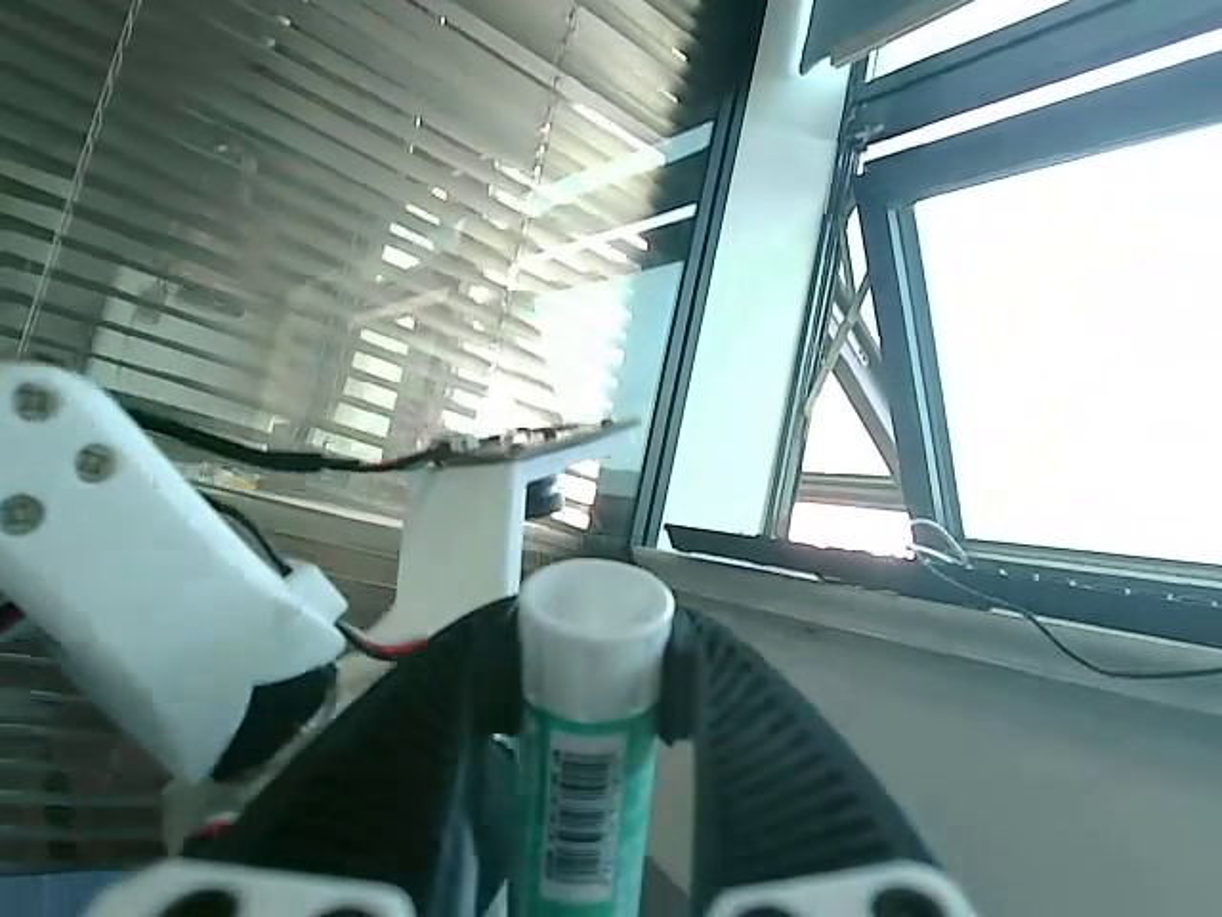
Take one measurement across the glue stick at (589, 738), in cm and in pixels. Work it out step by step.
Actual span ≈ 1.9 cm
Edge pixels: (518, 736), (658, 740)
Span in pixels = √((658 - 518)² + (740 - 736)²) = 140 px
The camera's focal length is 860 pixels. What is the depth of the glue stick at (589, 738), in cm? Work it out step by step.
Distance from the camera = focal length · actual span / span in pixels = 860 · 1.9 / 140 = 11.7 cm
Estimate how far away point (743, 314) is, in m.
0.876
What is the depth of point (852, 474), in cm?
132.7
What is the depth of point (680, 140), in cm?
85.1
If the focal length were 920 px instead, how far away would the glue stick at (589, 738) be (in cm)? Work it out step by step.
Distance from the camera = focal length · actual span / span in pixels = 920 · 1.9 / 140 = 12.5 cm
